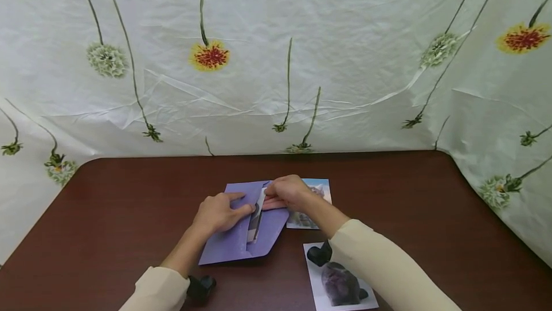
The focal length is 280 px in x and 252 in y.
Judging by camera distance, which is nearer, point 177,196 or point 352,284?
point 352,284

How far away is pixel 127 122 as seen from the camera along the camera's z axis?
630 mm

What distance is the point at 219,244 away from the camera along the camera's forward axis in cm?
52.9

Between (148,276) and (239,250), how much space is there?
0.155 meters

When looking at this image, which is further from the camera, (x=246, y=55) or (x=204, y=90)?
(x=204, y=90)

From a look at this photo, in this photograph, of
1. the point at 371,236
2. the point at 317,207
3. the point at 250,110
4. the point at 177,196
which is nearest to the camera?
the point at 371,236

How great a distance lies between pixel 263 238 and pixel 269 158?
32.8cm

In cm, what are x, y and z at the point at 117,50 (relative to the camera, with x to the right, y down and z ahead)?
(-29.1, -21.5, 49.6)

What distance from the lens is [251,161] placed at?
0.799 metres

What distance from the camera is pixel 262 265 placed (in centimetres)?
54.4

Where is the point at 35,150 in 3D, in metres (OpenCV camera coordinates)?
(-0.505, -0.013, 0.583)

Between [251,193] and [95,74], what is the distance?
1.381ft

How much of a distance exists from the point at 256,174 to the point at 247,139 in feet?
0.466

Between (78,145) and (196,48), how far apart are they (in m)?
0.435

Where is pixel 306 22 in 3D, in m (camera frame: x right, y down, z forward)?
(0.051, -0.250, 0.453)

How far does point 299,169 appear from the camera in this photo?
2.578 ft

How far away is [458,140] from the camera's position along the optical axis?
71.7 cm

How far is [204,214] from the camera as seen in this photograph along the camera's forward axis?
1.610 feet

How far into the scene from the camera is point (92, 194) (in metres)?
0.679

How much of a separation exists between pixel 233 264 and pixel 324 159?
40.8 centimetres

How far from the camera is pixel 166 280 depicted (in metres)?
0.385

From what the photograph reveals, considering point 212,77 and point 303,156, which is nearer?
point 212,77

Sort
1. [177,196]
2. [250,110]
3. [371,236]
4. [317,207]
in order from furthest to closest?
[177,196] → [250,110] → [317,207] → [371,236]
